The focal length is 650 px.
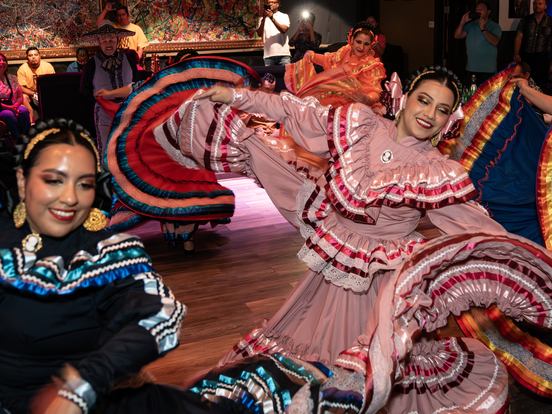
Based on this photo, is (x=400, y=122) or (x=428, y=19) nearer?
(x=400, y=122)

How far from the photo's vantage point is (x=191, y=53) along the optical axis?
8115 millimetres

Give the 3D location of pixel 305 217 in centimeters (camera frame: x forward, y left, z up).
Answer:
(283, -13, -5)

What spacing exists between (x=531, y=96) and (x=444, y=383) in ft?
5.42

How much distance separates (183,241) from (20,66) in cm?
618

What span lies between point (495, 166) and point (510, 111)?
312 millimetres

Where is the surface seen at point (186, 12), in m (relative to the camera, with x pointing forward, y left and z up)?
(12.43, 1.69, 3.71)

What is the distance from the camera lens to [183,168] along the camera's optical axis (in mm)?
4226

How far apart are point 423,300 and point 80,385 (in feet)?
3.47

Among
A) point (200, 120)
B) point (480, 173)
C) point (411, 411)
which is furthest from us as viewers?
point (480, 173)

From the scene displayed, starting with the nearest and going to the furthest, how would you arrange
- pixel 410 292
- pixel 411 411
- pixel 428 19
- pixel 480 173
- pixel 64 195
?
pixel 64 195, pixel 410 292, pixel 411 411, pixel 480 173, pixel 428 19

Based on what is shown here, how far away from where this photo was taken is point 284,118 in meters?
2.76

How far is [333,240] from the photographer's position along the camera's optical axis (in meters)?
2.64

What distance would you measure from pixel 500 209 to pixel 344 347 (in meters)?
1.16

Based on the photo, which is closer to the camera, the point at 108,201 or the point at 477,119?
the point at 108,201

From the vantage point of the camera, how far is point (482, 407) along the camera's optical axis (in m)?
2.36

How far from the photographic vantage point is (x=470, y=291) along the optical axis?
90.6 inches

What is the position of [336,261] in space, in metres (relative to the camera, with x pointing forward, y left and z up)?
(2.62, -0.25, -0.22)

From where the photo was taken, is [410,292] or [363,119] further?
[363,119]

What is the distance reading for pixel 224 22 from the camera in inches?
501

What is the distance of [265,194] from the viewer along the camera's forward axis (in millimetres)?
6895

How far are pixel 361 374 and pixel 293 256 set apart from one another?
118 inches

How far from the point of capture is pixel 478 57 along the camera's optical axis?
9187mm
